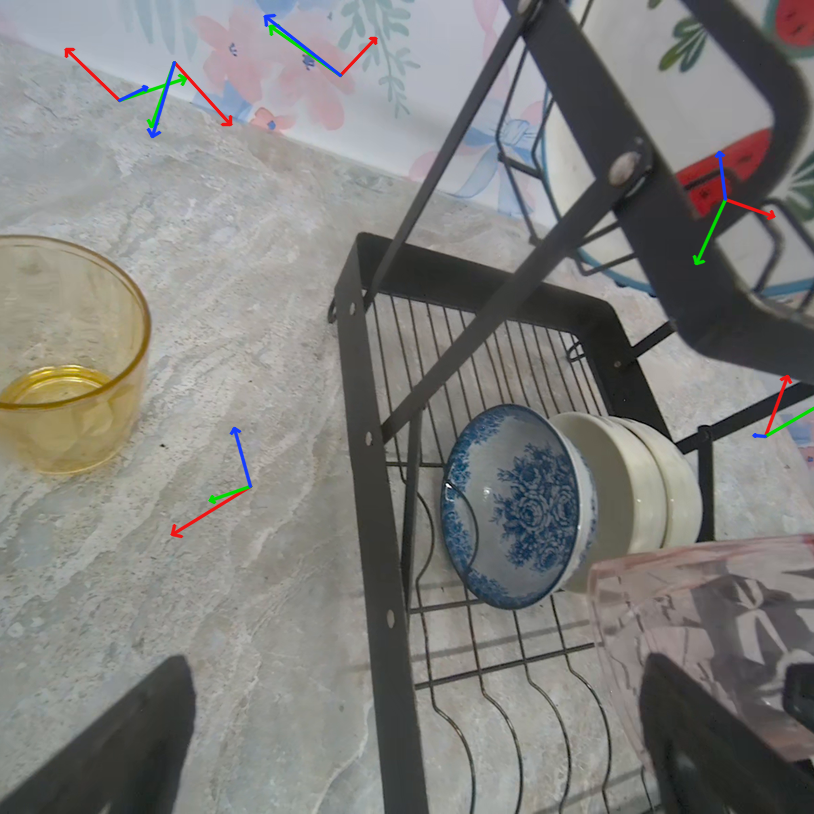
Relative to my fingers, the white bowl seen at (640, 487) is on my right.
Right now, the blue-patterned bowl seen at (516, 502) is 24.5 centimeters from the gripper tips.
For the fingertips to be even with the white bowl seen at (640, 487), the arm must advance 15.9 centimeters.
